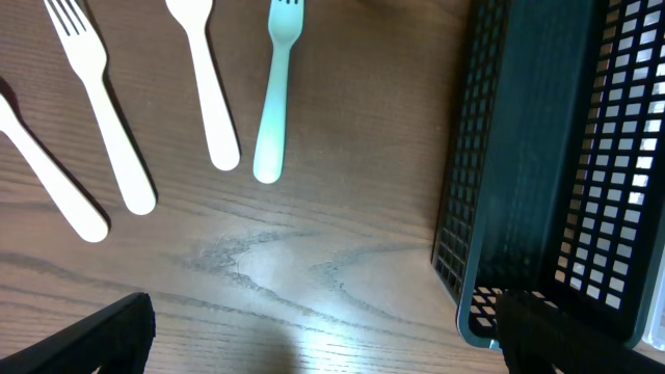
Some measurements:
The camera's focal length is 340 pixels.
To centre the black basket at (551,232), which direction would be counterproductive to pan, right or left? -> left
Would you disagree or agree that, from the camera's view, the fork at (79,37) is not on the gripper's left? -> disagree
